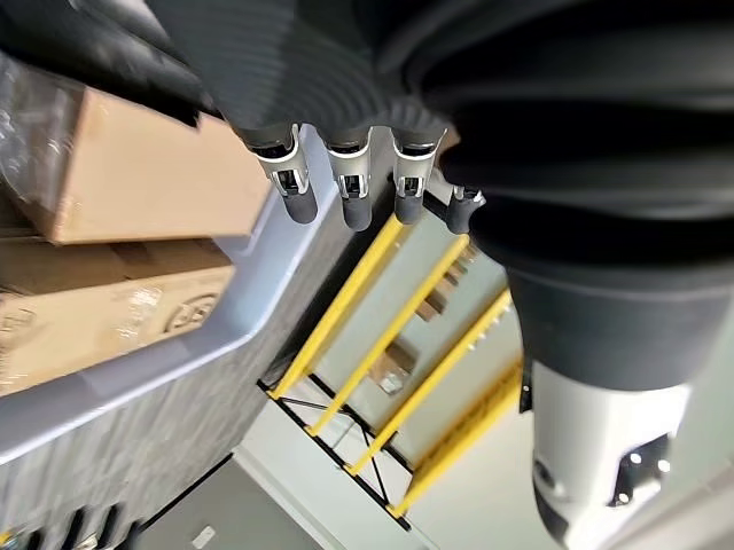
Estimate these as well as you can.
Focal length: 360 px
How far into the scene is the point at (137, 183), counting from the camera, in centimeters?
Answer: 33.5cm
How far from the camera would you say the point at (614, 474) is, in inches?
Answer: 2.7in
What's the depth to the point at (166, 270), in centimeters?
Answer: 41.4cm
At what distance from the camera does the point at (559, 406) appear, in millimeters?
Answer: 70mm
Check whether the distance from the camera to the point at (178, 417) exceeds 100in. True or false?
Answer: false
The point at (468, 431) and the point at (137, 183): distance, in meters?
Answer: 1.551m
